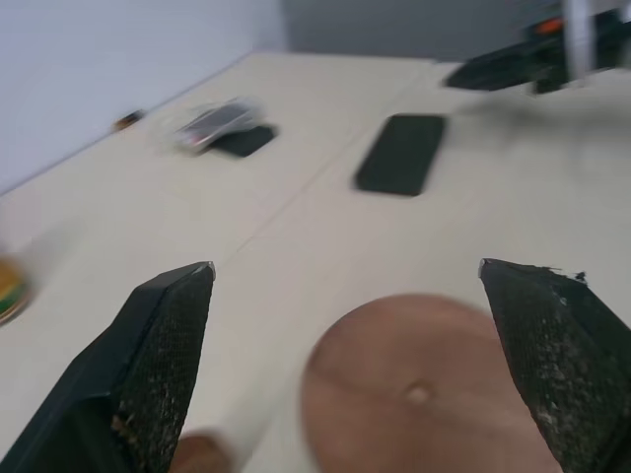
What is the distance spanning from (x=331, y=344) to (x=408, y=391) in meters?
0.06

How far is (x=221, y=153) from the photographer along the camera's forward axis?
0.50 metres

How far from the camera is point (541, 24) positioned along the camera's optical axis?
0.34 m

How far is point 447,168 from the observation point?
1.237ft

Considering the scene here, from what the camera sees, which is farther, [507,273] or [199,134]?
[199,134]

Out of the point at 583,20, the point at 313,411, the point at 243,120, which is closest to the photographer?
the point at 313,411

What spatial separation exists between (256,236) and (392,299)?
5.94 inches

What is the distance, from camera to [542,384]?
7.5cm

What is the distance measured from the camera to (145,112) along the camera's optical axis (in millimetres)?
659

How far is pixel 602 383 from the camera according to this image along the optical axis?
6.0 centimetres

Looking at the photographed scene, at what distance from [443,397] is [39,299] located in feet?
1.20

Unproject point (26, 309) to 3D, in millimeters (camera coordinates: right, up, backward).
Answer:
(-267, -64, -357)

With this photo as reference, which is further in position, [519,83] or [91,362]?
[519,83]

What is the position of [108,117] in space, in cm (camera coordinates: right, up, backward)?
(-32.9, 19.7, -61.7)

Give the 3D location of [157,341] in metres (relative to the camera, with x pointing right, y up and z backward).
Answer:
(-0.027, -0.018, -0.068)

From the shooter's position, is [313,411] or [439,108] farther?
[439,108]

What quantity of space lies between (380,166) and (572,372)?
0.35m

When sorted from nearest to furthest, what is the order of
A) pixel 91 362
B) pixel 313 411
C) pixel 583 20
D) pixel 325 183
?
pixel 91 362 → pixel 313 411 → pixel 583 20 → pixel 325 183

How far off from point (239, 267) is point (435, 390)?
0.19m

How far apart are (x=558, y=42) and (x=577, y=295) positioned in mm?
339

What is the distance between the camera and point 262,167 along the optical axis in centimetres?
45.3

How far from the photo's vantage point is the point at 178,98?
69.5cm

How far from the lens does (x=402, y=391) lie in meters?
0.21
